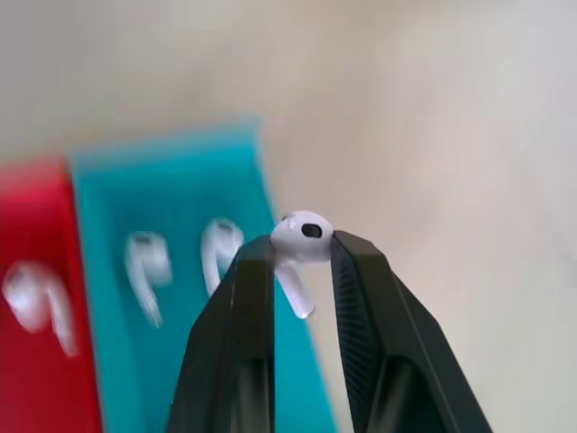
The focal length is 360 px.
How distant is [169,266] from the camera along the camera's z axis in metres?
0.16

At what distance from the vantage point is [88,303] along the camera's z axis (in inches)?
5.42

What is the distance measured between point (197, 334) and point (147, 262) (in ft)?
0.32

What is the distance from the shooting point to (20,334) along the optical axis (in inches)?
5.81

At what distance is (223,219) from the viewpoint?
16.9 cm

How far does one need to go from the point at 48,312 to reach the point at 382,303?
5.71 inches

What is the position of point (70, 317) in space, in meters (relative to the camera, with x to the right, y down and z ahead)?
(-0.085, 0.041, 0.142)

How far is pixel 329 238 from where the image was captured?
96 millimetres

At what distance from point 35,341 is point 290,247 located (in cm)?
12.3

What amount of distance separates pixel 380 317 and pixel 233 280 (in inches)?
1.14

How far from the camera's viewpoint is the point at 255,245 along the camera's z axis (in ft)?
0.29

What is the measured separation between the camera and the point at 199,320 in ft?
0.22

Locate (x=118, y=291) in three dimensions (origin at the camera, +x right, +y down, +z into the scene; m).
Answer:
(-0.071, 0.033, 0.153)

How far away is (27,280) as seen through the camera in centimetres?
14.1

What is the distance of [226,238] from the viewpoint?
0.525 ft

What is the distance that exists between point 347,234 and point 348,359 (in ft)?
0.10

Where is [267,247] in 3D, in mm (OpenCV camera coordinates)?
(-4, 8, 87)
